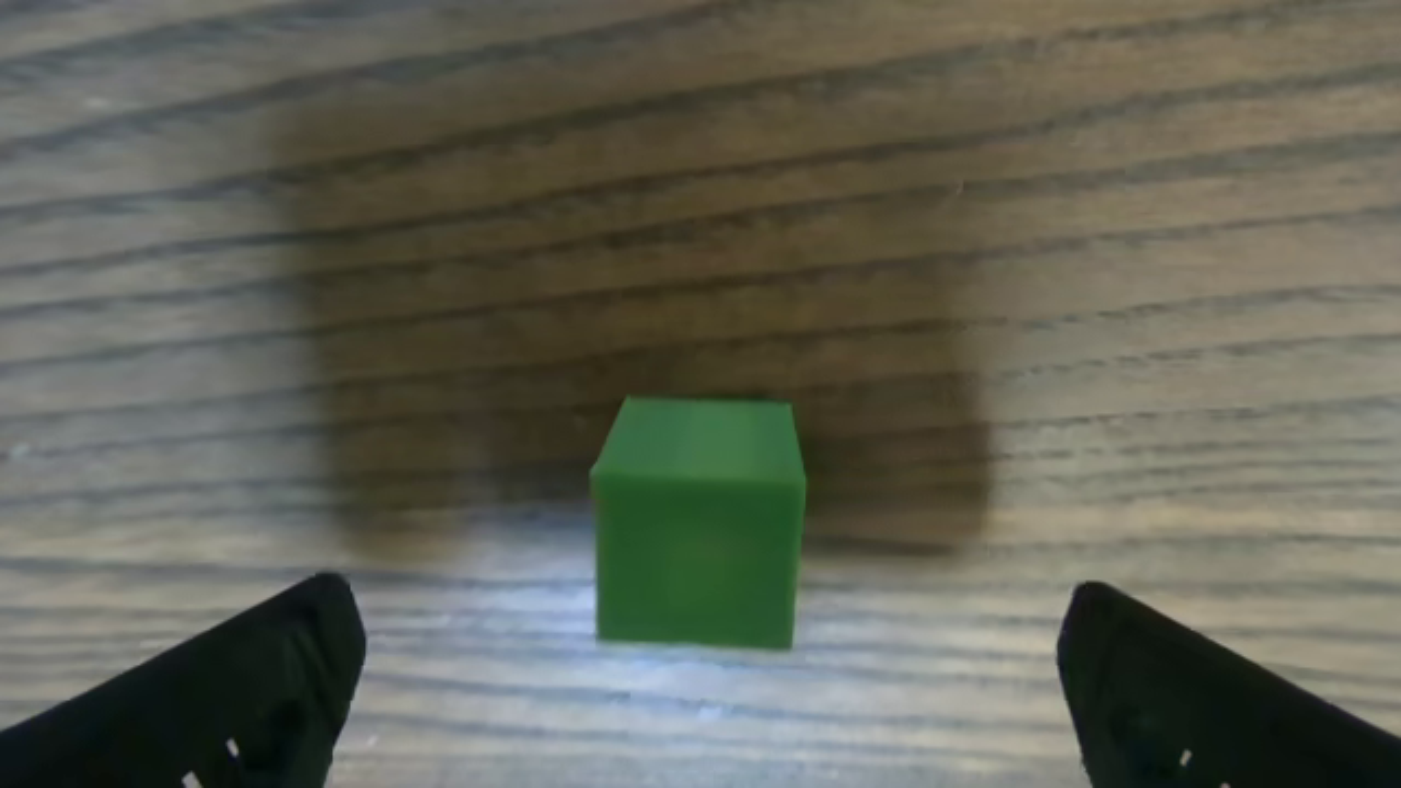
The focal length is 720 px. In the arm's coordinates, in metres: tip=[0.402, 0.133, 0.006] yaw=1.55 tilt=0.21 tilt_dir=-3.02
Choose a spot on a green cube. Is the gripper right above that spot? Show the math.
Green cube: pixel (699, 522)
Going straight down, the gripper lands at: (699, 621)
Error right in the image ~ 0.000 m
Error up in the image ~ 0.018 m
Image right, in the arm's axes = (cos(yaw), sin(yaw)) = (cos(1.55), sin(1.55)) = (0.021, 1.000)
Image up, in the arm's axes = (-sin(yaw), cos(yaw)) = (-1.000, 0.021)
Move = error right * image right + error up * image up = 0.000 * (0.021, 1.000) + 0.018 * (-1.000, 0.021) = (-0.018, 0.000) m
Target = tip + move = (0.402, 0.133) + (-0.018, 0.000) = (0.384, 0.133) m
Length of the move = sqrt((-0.018)**2 + 0.000**2) = 0.018 m
Lined up (within 0.02 m)? 0.018 < 0.02, so yes
